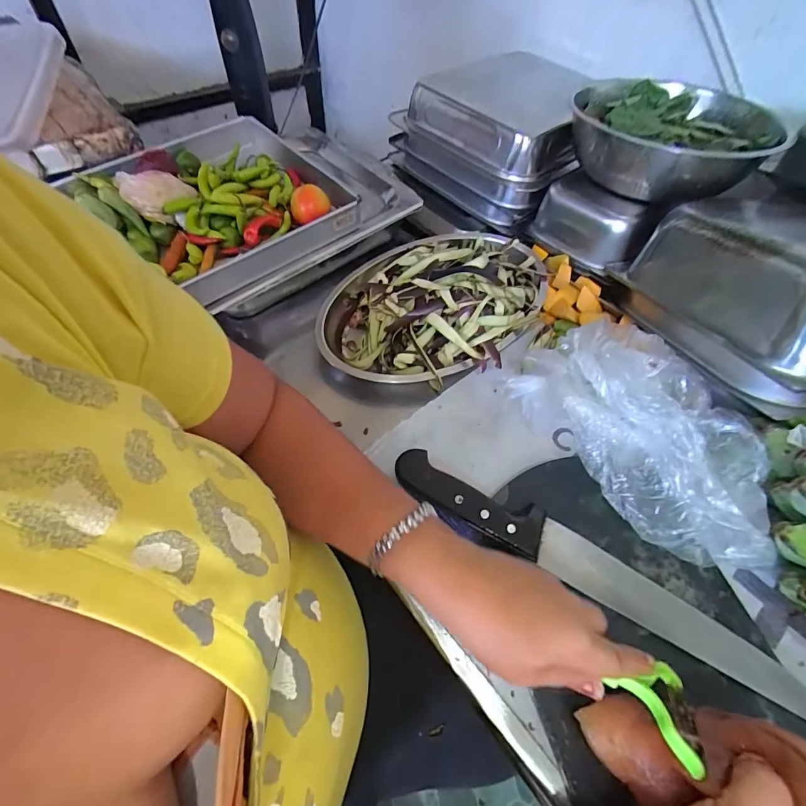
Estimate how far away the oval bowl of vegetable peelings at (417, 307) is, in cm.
48.7
